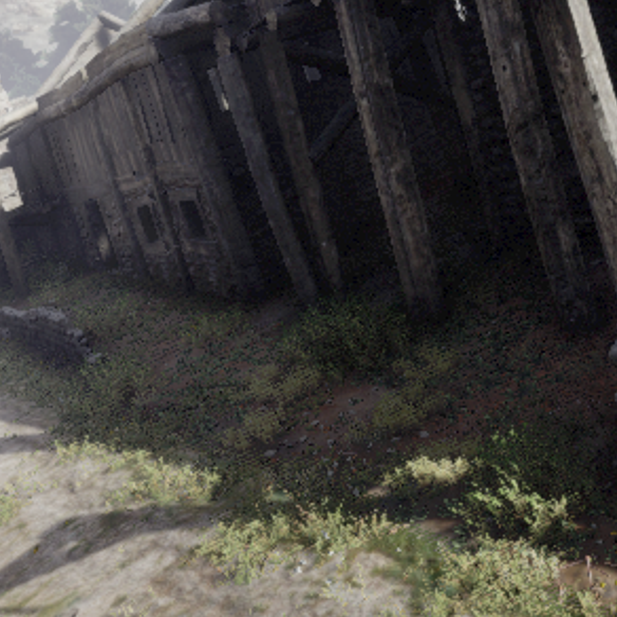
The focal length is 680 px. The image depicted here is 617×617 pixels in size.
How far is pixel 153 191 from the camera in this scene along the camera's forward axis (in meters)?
15.4

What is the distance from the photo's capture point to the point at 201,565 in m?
6.35

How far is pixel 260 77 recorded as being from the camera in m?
13.9

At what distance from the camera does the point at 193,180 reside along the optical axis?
13691 millimetres

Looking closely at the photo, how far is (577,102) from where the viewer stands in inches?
185

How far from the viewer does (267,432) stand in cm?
816

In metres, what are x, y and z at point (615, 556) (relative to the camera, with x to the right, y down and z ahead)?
(2.15, 1.68, 5.14)

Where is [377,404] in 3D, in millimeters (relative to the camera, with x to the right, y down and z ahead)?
(808, 1067, 8375)

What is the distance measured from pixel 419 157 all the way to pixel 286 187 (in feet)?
13.3

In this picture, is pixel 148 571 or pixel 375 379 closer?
pixel 148 571

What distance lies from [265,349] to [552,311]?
4475 millimetres

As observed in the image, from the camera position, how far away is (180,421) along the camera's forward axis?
936 cm

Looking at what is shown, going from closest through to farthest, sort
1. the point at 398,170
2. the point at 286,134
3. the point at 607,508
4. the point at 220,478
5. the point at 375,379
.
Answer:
the point at 607,508 → the point at 220,478 → the point at 375,379 → the point at 398,170 → the point at 286,134

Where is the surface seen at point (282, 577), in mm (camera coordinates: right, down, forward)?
(-219, 2086, 5876)

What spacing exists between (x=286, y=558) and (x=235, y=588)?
46cm

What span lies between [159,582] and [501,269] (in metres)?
6.89

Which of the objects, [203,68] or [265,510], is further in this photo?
[203,68]

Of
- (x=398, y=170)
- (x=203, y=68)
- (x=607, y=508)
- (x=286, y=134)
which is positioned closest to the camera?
(x=607, y=508)

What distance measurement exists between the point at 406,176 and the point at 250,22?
14.2 feet

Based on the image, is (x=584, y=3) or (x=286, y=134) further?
(x=286, y=134)

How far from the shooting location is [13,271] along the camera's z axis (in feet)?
66.9

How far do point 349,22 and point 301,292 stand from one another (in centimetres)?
479

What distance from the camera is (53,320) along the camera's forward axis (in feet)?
44.0
